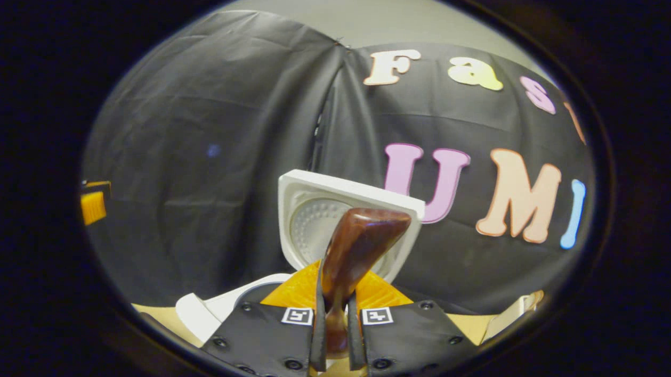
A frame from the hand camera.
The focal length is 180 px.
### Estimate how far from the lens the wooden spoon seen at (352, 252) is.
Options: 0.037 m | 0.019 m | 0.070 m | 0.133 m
0.070 m

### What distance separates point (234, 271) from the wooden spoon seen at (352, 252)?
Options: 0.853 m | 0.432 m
0.853 m

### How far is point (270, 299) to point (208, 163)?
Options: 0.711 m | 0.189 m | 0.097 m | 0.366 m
0.711 m

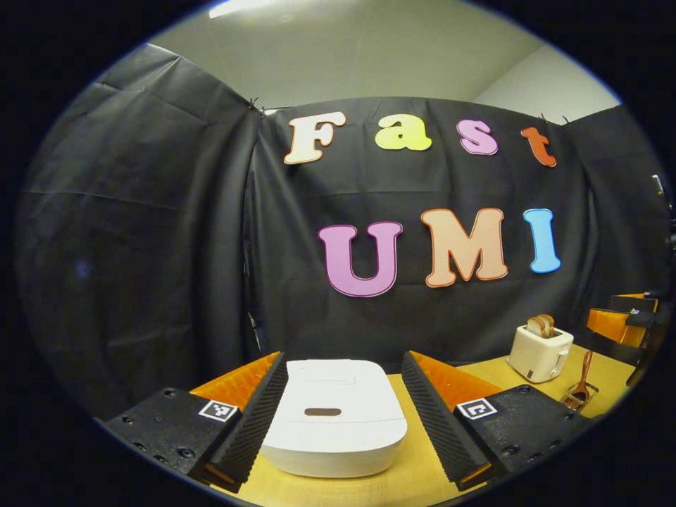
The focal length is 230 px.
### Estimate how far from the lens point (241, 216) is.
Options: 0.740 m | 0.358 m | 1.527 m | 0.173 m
0.740 m

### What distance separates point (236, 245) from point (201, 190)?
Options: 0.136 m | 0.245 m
0.245 m

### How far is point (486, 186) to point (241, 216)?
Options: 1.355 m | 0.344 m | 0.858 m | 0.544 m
0.858 m

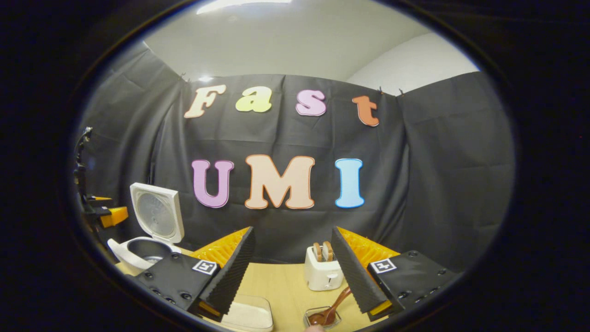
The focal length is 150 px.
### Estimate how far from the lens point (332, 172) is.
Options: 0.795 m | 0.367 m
0.795 m

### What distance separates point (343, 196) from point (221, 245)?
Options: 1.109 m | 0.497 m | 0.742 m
0.742 m

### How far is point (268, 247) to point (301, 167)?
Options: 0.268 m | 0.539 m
0.539 m

